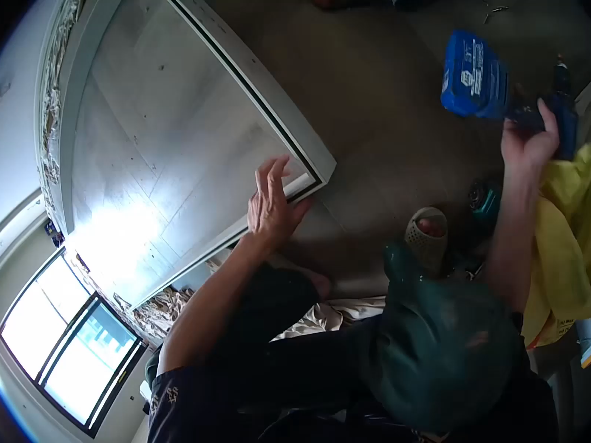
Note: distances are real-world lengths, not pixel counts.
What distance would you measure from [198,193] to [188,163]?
0.089m

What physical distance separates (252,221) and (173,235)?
20.07 inches

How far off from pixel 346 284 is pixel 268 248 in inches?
11.83

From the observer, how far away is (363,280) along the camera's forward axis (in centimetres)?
56.5

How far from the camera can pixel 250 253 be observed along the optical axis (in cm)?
34.4

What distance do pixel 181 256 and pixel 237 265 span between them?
550 millimetres

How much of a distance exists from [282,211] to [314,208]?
15.0 centimetres

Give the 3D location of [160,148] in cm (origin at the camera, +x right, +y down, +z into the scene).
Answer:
(-37.4, -19.8, 52.1)

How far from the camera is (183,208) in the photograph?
62.6 cm

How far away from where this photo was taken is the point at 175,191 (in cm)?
59.4

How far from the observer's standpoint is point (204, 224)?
24.96 inches

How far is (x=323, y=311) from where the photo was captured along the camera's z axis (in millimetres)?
596

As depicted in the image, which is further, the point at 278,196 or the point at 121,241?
the point at 121,241

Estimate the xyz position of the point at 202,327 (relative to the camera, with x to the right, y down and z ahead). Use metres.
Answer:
(-0.133, 0.149, 0.276)

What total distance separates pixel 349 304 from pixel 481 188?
0.449 meters

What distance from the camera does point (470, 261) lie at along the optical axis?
39.7cm

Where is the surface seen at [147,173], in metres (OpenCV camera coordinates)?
(-0.469, -0.149, 0.590)

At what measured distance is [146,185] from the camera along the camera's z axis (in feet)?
2.042

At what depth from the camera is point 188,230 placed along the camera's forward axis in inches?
26.54
